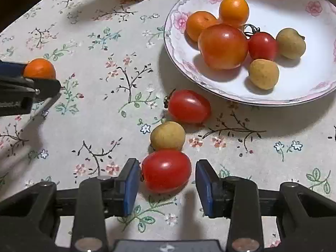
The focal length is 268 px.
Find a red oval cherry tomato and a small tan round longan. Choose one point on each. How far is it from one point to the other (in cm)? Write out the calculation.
Red oval cherry tomato: pixel (166, 171), depth ≈ 17.2 cm
Small tan round longan: pixel (168, 136), depth ≈ 19.0 cm
Offset across the image ≈ 2.1 cm
Depth offset = 19.0 - 17.2 = 1.8 cm
Total distance = √(offset across the image² + depth offset²) = √(2.1² + 1.8²) = 2.8 cm
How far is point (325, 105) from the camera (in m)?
0.201
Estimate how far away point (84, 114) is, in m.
0.241
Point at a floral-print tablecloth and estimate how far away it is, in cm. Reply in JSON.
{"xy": [289, 160], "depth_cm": 18.2}
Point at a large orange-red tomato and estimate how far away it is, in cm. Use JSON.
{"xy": [222, 47], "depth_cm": 20.8}
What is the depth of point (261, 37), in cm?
21.6
